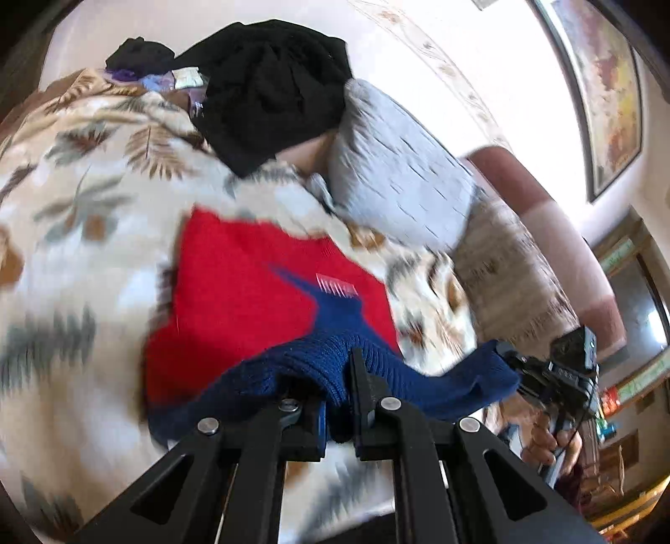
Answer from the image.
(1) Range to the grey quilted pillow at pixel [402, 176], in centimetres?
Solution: Approx. 58.6 cm.
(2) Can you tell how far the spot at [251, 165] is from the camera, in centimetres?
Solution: Approx. 45.3 cm.
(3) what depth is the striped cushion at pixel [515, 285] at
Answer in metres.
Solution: Approx. 0.660 m.
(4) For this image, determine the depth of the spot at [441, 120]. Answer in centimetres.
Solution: Approx. 80.9 cm.
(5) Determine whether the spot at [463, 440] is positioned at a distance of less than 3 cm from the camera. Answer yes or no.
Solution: No.
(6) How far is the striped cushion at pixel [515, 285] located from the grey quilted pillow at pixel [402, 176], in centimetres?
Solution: Approx. 48.6 cm.
